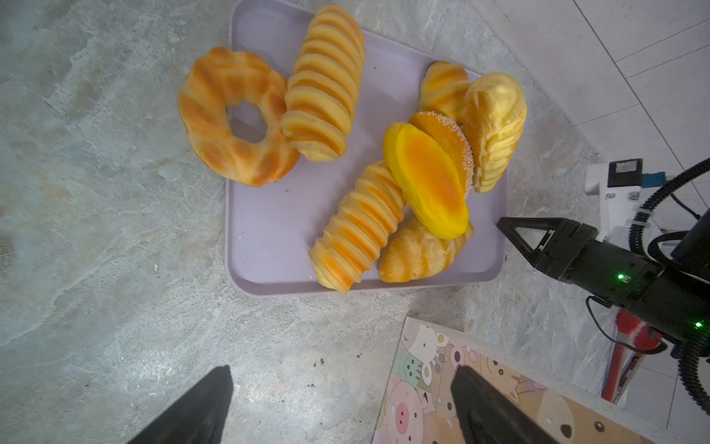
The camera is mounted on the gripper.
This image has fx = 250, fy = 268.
The side-to-side move that centers the gripper on the lilac tray at <277, 216> is 6.6 cm left.
The depth of the lilac tray at <277, 216> is 25.6 cm.
